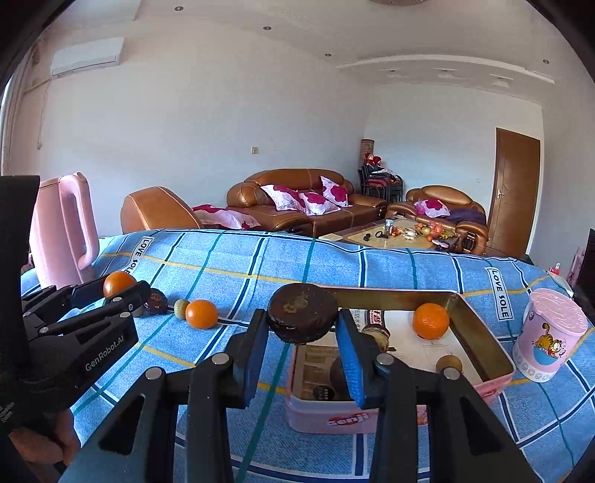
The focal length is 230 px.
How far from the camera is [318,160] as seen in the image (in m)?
3.30

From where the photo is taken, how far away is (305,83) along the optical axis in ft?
8.73

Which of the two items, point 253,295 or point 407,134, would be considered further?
point 407,134

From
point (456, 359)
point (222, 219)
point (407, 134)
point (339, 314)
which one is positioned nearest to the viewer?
point (339, 314)

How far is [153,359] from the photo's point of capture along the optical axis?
185mm

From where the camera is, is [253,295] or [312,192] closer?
[253,295]

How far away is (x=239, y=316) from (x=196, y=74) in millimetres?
2649

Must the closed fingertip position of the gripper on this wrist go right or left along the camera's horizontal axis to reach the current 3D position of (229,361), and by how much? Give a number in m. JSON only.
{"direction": "left", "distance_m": 0.027}

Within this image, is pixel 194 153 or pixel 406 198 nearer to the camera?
pixel 194 153

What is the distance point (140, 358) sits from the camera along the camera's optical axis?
0.18 metres

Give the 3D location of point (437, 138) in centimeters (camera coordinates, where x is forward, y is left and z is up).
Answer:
(307.4, -241.2, 206.5)

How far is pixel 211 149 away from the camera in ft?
7.04

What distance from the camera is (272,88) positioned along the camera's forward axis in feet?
7.74

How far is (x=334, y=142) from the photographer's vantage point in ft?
11.30

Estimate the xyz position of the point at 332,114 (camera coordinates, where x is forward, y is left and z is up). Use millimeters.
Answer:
(3230, -538, 2342)

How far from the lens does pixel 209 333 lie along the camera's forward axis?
0.24 metres

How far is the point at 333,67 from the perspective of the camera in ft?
9.41

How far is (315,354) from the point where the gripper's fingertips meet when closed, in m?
0.11

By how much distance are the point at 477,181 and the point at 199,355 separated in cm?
427.1

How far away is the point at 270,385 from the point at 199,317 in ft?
0.37

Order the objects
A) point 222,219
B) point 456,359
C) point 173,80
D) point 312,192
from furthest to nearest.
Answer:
point 312,192 > point 173,80 > point 222,219 > point 456,359

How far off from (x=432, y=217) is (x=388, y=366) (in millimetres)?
3198

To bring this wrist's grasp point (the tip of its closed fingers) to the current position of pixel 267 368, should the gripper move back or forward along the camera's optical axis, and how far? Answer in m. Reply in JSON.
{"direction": "forward", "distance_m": 0.069}

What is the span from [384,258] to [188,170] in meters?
2.32

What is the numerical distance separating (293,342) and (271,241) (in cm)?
25.4

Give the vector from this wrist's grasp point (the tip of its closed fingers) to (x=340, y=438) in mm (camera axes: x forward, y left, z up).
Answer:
(2, -30, -102)

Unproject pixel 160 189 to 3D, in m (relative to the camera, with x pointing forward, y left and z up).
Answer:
(1.115, 0.818, 0.387)
